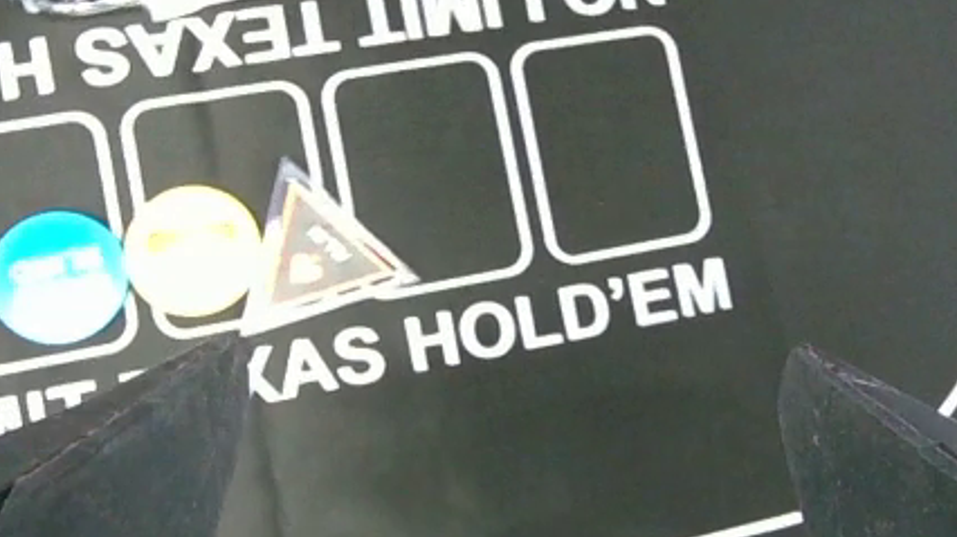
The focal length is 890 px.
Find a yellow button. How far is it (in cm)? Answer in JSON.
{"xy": [192, 252], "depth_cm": 34.4}
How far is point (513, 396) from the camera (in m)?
0.36
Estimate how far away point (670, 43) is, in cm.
38.2
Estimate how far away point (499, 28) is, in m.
0.37
